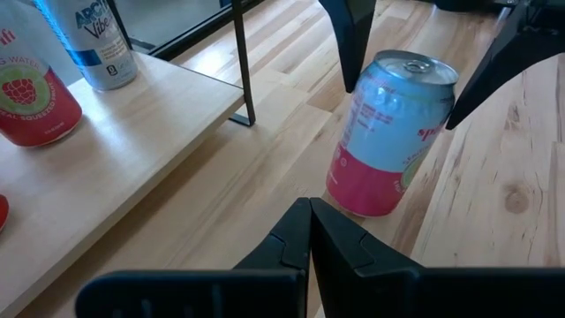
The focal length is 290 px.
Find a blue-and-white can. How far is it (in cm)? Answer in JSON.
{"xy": [81, 20], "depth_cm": 26.5}
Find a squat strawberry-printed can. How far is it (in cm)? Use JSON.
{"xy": [403, 101], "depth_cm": 16.9}
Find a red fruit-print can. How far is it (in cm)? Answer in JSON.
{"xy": [40, 109], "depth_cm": 24.2}
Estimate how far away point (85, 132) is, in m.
0.277
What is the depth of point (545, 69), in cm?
38.4
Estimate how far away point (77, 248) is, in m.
0.202
